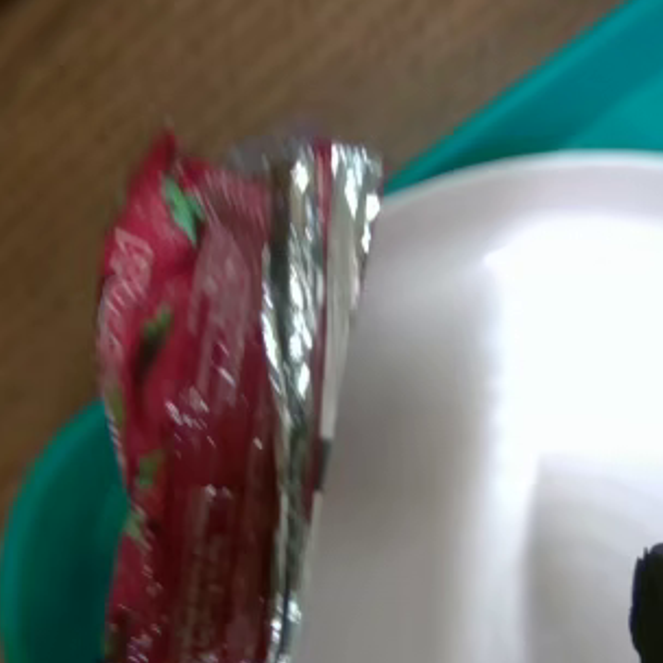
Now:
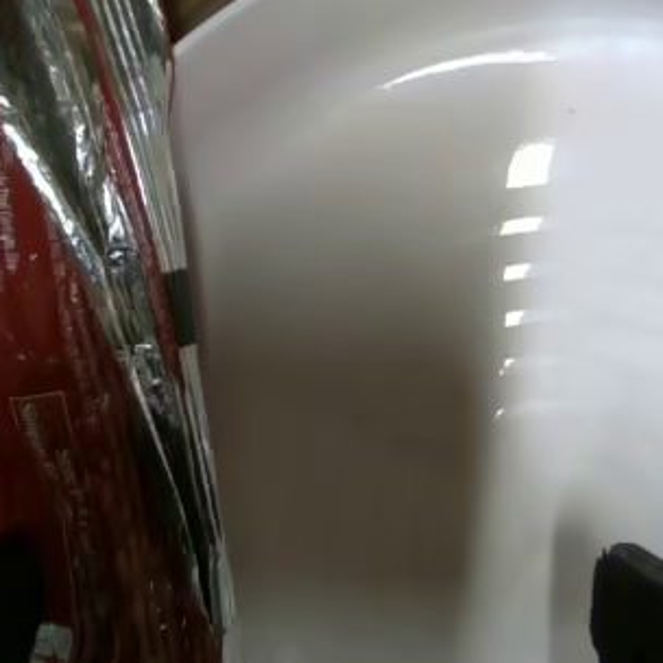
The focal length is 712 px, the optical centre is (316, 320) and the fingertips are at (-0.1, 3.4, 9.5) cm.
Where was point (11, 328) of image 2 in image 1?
[217, 439]
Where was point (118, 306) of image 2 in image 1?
[287, 450]
